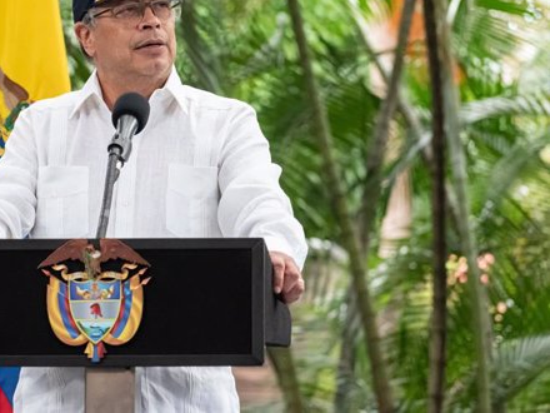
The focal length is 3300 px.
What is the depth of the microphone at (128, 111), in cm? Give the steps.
Edge pixels: (141, 95), (110, 153)
Real span parallel to the image plane ≈ 13.0 cm
Apparent span = √((141 − 110)² + (153 − 95)²) = 66 px
Depth = focal length × real span ÷ apparent span = 3300 × 13.0 ÷ 66 = 650.0 cm
